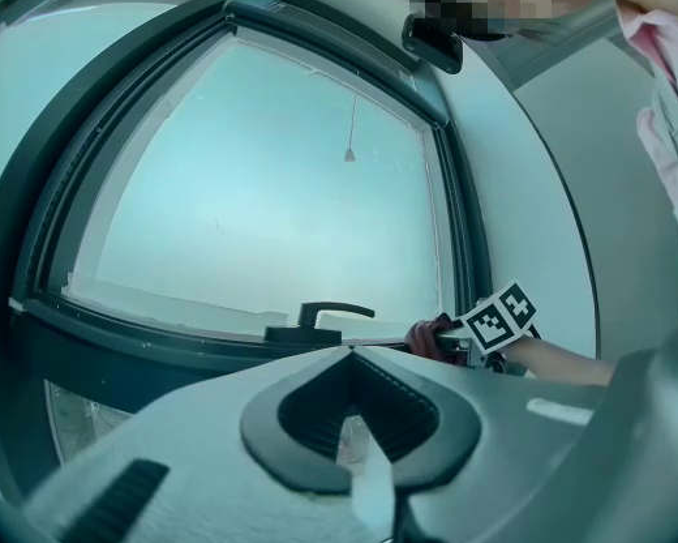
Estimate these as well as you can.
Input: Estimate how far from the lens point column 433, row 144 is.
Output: 58.3 cm.
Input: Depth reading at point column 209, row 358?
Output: 18.9 cm.
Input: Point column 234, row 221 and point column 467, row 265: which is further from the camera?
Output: Point column 467, row 265.
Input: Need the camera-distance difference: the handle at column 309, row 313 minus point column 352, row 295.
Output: -8.1 cm.
